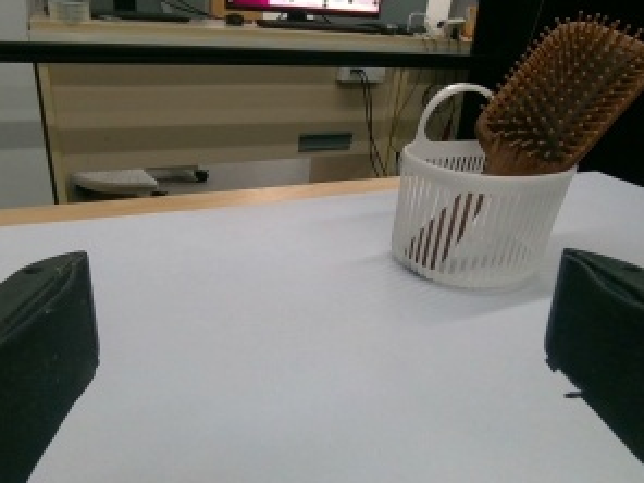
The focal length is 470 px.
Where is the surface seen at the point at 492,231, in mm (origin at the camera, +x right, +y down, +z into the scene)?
(121, -7, 354)

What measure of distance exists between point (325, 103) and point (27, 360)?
1631 mm

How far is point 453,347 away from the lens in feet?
1.022

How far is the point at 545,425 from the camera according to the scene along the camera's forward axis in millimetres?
259

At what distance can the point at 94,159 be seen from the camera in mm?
1353

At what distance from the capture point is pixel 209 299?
1.081ft

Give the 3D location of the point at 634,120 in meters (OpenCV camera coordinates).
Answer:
(0.695, -0.272, 1.136)

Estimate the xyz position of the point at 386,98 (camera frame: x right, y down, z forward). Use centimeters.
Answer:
(22.0, -50.3, 169.7)

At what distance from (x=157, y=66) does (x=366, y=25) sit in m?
0.851

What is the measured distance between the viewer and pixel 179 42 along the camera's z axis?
1.275m

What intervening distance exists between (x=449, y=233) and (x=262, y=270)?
0.144 m

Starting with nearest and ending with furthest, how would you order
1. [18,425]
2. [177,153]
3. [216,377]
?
[18,425] → [216,377] → [177,153]

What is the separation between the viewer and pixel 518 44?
1400mm

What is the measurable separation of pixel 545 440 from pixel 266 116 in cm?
142.7

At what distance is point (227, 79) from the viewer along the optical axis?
4.689 ft

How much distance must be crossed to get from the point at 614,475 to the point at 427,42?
1622 millimetres

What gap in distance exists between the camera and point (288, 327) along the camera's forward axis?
1.020ft

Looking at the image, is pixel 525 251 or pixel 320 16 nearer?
pixel 525 251

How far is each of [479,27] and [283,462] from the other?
1581mm

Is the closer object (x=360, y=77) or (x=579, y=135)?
(x=579, y=135)

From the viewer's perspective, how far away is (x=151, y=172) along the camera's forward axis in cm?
212.8

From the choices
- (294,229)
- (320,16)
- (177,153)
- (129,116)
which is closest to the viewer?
(294,229)

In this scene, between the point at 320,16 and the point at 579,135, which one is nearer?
the point at 579,135
